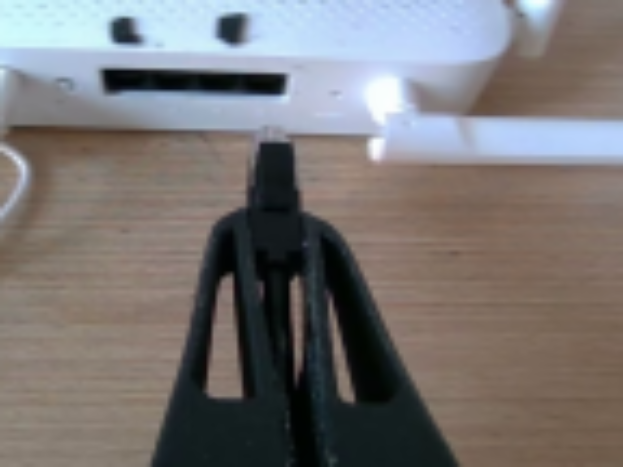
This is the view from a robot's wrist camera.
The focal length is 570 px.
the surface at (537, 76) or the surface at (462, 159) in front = the surface at (462, 159)
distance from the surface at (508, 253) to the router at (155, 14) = 12.5 centimeters
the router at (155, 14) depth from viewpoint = 15.7 centimeters
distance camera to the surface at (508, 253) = 17.8 centimeters
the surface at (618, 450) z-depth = 15.2 centimeters
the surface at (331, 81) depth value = 16.9 centimeters
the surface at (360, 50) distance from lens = 16.4 centimeters
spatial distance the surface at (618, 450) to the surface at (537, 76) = 13.3 centimeters
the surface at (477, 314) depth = 16.6 centimeters
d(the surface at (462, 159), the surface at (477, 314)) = 4.4 centimeters
